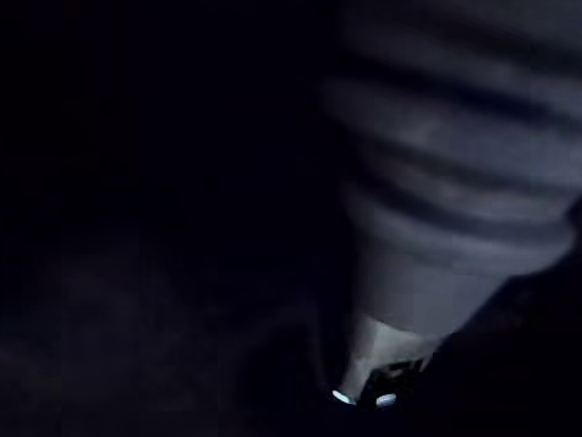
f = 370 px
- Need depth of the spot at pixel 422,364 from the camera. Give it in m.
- Close to 0.083 metres.
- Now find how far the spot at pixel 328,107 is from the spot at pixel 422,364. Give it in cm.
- Somewhere around 6.2 centimetres.
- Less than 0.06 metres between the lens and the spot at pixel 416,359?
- no
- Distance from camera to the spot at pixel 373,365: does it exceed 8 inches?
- no
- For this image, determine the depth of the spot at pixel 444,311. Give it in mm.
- It's roughly 67 millimetres from the lens.
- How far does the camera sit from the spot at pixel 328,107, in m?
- It's about 0.059 metres away.
